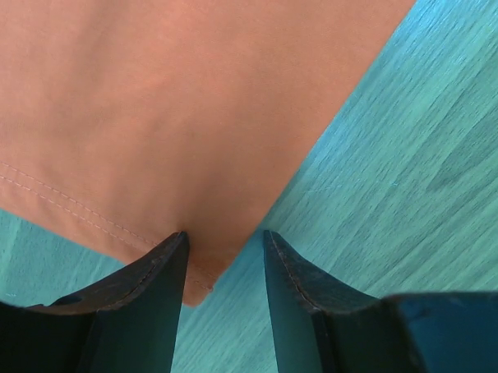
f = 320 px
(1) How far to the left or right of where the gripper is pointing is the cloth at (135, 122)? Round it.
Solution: 3 cm to the left.
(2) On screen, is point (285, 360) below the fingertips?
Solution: Yes.
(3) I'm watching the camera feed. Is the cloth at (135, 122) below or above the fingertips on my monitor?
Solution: Above.
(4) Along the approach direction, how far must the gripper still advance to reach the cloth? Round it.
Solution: 2 cm.
